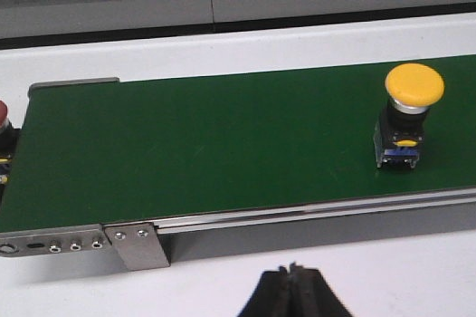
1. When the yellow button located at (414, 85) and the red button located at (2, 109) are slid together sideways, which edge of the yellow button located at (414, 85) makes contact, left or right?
left
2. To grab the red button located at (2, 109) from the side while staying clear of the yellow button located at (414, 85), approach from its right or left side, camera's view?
left
